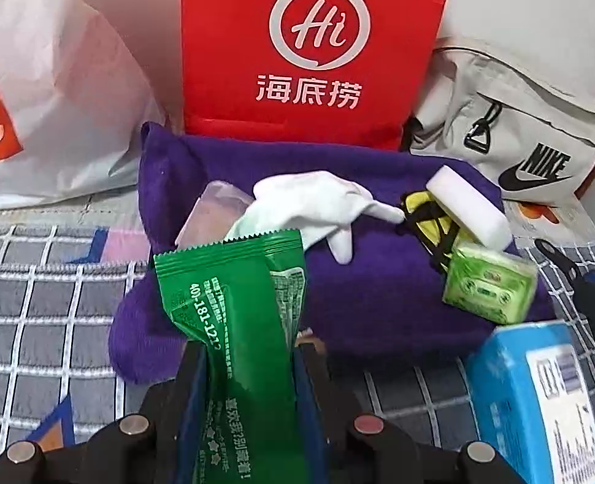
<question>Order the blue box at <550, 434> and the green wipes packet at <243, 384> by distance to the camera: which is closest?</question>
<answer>the green wipes packet</answer>
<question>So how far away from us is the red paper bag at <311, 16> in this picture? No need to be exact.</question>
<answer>roughly 27 centimetres</answer>
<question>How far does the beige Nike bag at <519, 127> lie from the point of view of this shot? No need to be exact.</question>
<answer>roughly 37 centimetres</answer>
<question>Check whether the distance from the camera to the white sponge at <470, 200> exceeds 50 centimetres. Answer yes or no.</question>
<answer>no</answer>
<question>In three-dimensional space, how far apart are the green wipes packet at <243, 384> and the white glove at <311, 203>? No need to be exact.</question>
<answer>roughly 17 centimetres</answer>
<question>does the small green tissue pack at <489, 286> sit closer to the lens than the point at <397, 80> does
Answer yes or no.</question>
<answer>yes</answer>
